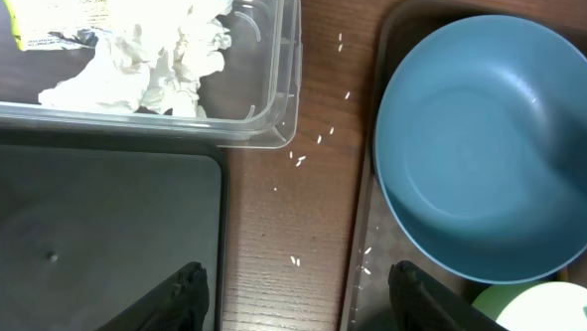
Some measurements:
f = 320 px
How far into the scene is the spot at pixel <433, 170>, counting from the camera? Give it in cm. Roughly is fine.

approx. 28 centimeters

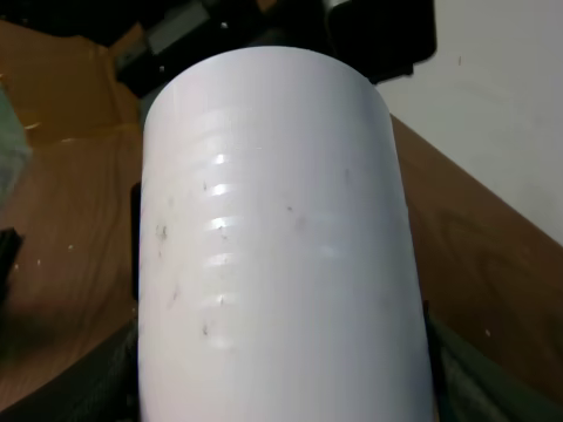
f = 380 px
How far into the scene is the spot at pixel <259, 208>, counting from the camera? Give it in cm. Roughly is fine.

approx. 8 centimeters

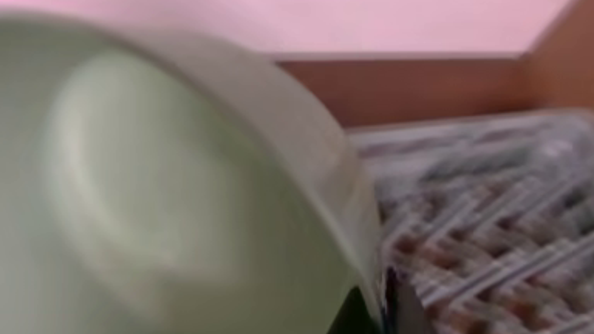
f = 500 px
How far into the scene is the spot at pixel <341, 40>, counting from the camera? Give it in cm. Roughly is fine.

approx. 50 centimeters

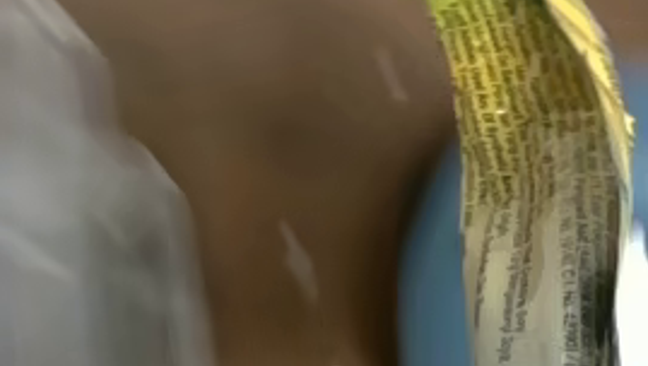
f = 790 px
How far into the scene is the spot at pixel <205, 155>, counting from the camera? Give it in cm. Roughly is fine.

approx. 30 centimeters

